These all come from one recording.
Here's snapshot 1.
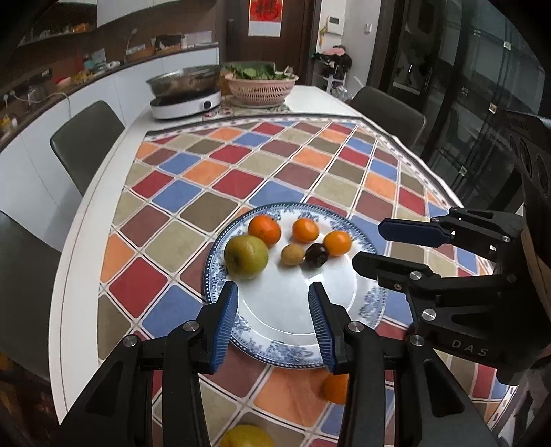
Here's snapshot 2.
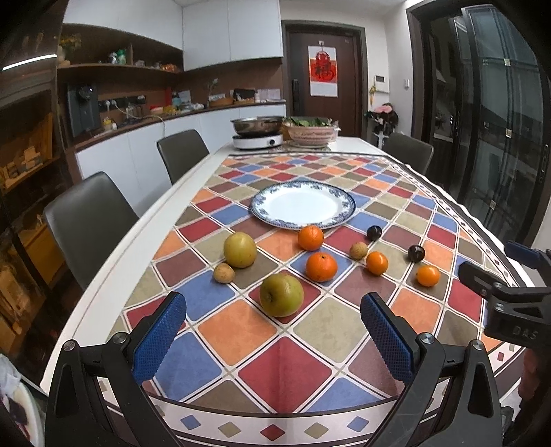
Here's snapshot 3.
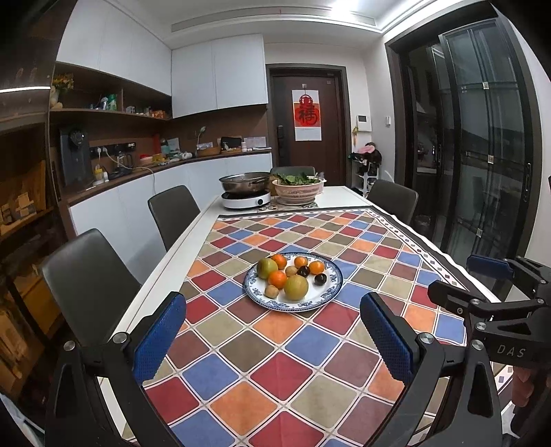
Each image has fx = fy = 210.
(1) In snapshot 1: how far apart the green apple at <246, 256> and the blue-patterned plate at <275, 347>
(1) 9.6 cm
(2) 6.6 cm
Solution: (1)
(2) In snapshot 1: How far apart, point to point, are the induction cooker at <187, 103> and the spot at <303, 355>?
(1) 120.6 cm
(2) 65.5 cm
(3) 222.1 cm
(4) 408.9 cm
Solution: (2)
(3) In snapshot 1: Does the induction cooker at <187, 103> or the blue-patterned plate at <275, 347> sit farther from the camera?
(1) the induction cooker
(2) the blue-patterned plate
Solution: (1)
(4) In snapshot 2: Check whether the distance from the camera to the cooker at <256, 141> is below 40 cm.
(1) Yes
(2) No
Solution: (2)
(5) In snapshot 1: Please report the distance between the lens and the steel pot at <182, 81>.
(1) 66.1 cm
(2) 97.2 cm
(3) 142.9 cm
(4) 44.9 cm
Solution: (4)
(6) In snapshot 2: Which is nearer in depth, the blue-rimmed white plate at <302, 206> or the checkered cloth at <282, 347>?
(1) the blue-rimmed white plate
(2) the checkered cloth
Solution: (2)
